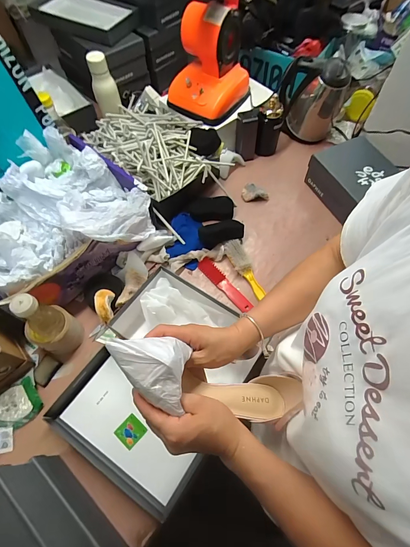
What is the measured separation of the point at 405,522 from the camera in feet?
0.56

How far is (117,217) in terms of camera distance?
630mm

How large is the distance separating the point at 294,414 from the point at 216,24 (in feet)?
2.91

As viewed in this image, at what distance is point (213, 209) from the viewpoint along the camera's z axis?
0.79 meters

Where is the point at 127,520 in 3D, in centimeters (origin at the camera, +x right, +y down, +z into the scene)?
(-14.1, 45.3, 49.7)

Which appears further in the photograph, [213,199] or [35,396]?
[213,199]

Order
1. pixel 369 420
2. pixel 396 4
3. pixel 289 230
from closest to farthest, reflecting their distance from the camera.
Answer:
pixel 369 420 < pixel 289 230 < pixel 396 4

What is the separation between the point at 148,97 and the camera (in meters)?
0.98

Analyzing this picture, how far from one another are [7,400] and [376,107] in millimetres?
1198

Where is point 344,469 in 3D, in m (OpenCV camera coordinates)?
(0.113, 0.159, 0.214)

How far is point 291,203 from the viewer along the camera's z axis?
846 millimetres

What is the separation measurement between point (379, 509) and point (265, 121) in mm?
902

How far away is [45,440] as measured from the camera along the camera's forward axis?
56.5 cm

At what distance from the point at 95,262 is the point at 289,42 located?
37.20 inches

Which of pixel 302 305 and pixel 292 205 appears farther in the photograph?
pixel 292 205

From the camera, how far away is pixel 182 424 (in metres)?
0.31

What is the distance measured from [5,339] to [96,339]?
17.0 centimetres

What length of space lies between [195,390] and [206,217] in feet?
1.72

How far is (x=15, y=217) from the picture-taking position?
0.70 m

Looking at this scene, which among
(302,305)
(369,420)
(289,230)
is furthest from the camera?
(289,230)

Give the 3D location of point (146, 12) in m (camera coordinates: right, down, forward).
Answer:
(-0.171, -0.772, 0.931)

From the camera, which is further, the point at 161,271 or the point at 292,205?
the point at 292,205

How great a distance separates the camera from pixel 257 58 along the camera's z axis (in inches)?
40.45
